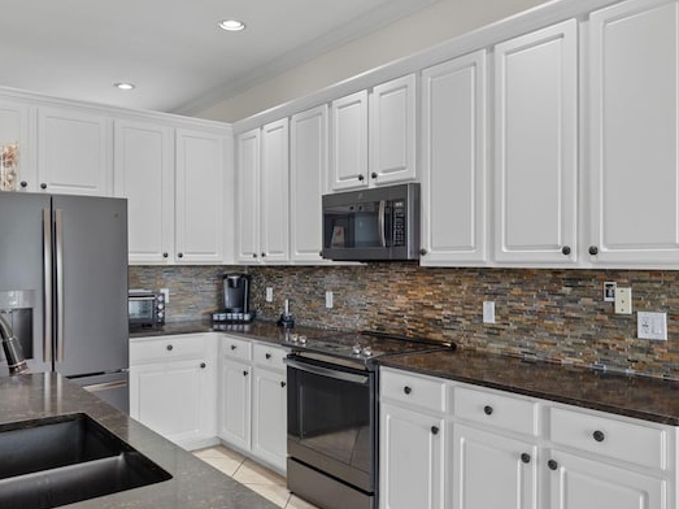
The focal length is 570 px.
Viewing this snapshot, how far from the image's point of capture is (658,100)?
6.91 ft

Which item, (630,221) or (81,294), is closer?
(630,221)

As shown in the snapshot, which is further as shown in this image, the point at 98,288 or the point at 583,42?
the point at 98,288

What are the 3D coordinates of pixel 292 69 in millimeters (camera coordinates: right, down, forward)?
(-361, -1422, 4413)

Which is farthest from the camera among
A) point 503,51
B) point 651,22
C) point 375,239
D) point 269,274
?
point 269,274

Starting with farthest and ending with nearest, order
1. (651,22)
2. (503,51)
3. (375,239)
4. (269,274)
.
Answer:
(269,274), (375,239), (503,51), (651,22)

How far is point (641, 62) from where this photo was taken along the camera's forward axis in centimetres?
215

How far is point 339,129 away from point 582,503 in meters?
2.39

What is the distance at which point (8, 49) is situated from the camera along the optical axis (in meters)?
4.16

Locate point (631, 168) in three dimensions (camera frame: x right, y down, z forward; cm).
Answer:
(110, -32, 218)

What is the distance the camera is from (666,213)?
2.09 meters

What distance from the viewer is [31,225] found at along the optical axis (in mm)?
3290

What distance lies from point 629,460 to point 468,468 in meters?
0.70

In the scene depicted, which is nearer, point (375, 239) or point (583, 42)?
point (583, 42)

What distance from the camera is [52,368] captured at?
130 inches

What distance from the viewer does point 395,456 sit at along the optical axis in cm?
270

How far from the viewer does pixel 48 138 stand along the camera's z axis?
380cm

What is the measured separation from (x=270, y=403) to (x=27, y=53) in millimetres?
3148

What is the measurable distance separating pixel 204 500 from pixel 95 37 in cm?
372

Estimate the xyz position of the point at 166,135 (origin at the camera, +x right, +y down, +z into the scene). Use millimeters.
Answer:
(-1311, -901, 4329)

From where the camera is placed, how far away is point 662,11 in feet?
6.90

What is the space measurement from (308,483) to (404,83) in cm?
226

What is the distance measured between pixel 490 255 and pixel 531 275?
11.7 inches
